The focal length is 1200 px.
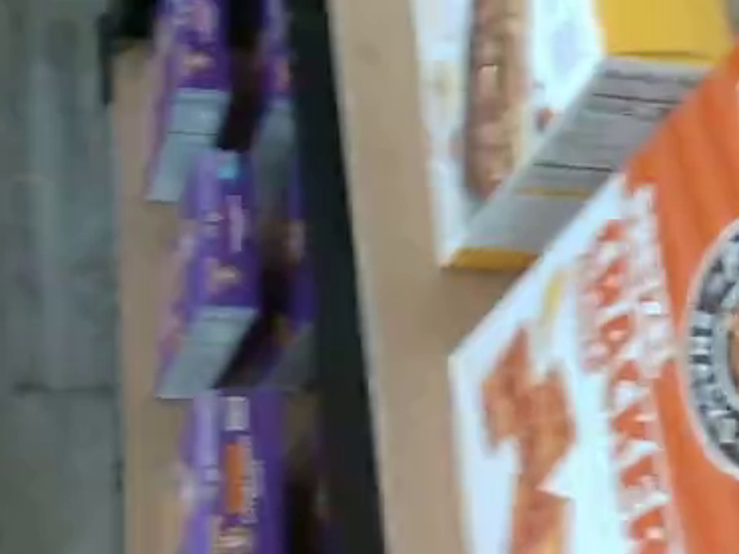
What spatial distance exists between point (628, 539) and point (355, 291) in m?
0.184

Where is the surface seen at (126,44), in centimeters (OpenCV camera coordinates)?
(-24.0, -23.0, 122.8)

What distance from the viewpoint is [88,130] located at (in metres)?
1.256

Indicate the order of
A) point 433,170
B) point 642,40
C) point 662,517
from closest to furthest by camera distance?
point 662,517 < point 642,40 < point 433,170

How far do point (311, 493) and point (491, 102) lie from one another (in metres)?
0.576

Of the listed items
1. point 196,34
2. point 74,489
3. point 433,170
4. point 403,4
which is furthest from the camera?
point 74,489

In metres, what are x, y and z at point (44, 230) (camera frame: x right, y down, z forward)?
(-0.311, -0.045, 1.191)

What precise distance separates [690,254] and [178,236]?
78.5 cm

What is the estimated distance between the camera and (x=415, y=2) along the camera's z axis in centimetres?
48.4

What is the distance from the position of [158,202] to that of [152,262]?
0.058 metres

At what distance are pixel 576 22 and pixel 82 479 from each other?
85.4 centimetres

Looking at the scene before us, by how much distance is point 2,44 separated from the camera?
50.16 inches

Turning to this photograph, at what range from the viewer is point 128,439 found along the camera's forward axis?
3.475 ft

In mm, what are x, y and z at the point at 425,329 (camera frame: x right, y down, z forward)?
(20, 19, 423)

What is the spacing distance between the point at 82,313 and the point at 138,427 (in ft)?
0.508

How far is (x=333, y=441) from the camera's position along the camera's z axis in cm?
44.8

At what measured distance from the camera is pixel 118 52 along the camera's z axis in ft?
4.041

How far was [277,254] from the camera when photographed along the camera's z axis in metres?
1.033

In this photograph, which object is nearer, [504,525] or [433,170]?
[504,525]

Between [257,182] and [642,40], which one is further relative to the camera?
[257,182]

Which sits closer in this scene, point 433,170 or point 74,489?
point 433,170

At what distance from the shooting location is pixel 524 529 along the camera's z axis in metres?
0.344

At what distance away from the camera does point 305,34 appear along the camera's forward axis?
1.683 ft
